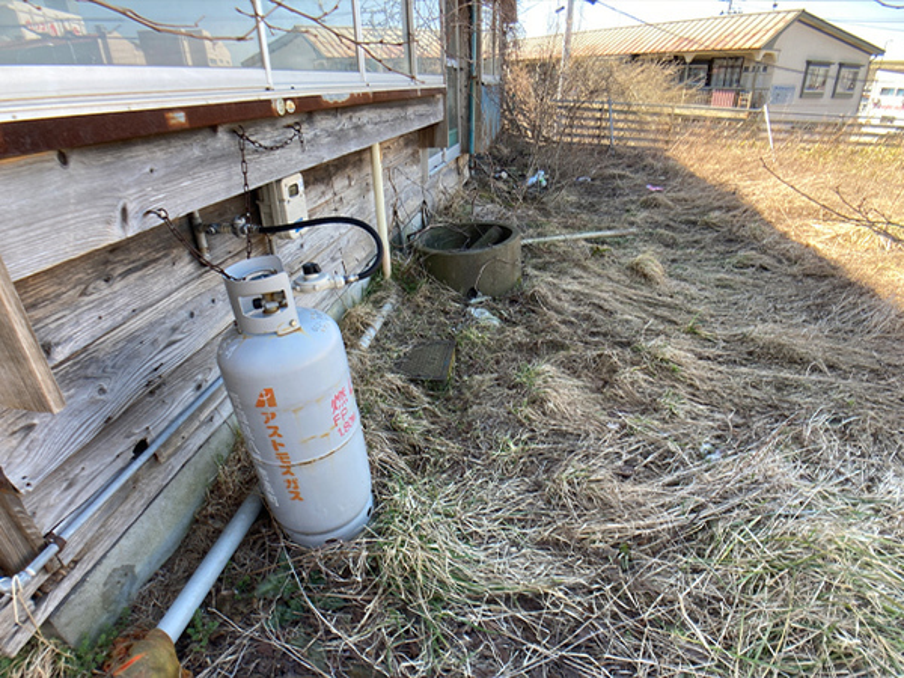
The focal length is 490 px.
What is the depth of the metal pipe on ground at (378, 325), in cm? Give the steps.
Opposite edges: (396, 294), (361, 348)
True size ≈ 41.8 cm
Apparent size = √((396 − 361)² + (348 − 294)²) = 64 px
Depth = focal length × true size / apparent size = 490 × 41.8 / 64 = 320.0 cm
